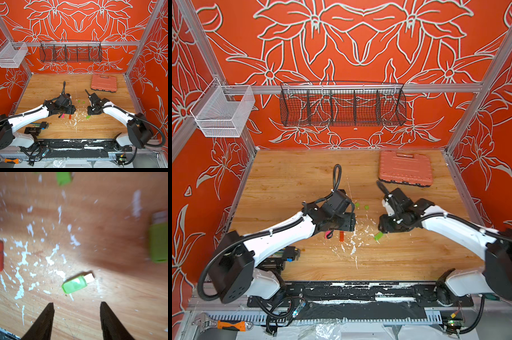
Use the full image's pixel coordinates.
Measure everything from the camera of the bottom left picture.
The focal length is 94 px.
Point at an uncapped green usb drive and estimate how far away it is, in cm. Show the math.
Pixel: (74, 284)
Endpoints: (63, 289), (93, 276)
Span in the image = sqrt((93 - 63)^2 + (289 - 276)^2) = 33 px
True span: about 5.5 cm
Depth = focal length * true span / span in the image = 94 * 5.5 / 33 = 15.7 cm
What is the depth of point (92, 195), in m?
0.129
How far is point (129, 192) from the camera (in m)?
0.118
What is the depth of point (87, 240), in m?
0.142
